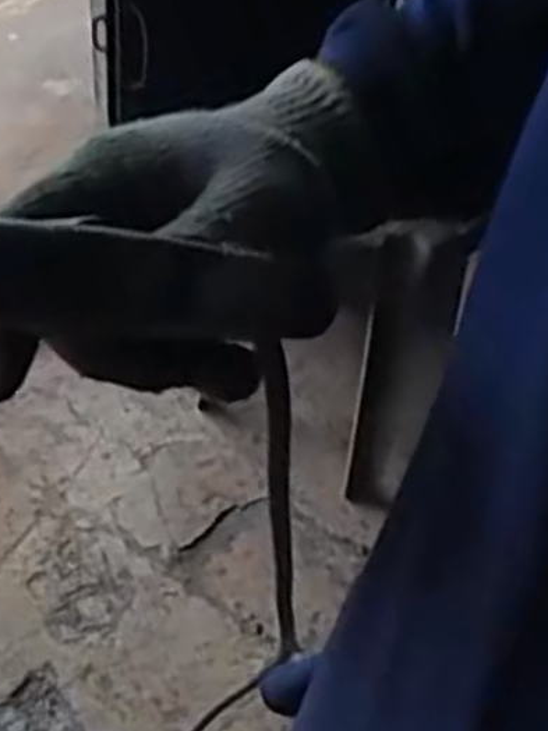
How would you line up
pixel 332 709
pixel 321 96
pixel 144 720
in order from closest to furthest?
pixel 332 709 → pixel 321 96 → pixel 144 720

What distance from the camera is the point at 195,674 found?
128.4cm

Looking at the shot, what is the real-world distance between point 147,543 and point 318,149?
1127mm

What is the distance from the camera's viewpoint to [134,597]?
1349 millimetres

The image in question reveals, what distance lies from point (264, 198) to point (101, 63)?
1331 millimetres

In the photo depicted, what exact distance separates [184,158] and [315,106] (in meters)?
0.059

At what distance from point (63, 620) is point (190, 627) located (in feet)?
0.553

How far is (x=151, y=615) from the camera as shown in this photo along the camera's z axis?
52.38 inches

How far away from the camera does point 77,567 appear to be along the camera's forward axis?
4.522 ft

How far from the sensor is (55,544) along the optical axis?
1.395m

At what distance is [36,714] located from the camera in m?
1.231

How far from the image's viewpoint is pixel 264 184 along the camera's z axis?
1.018ft

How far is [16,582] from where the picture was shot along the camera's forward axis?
136.3 cm

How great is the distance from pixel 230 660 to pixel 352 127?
3.462ft

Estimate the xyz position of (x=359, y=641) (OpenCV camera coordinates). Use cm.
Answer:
(2.5, 8.4, 31.4)

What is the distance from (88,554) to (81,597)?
0.065 metres

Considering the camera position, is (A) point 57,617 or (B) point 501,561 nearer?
(B) point 501,561

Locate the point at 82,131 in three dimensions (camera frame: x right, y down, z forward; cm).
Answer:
(-40.2, -49.0, 214.9)

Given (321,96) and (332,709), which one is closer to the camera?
(332,709)

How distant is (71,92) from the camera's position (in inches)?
86.13

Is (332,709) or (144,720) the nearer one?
(332,709)

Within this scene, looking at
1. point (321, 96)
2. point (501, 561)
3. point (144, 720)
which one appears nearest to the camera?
point (501, 561)

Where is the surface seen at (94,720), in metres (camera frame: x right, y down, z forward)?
(-0.221, 0.437, 1.234)
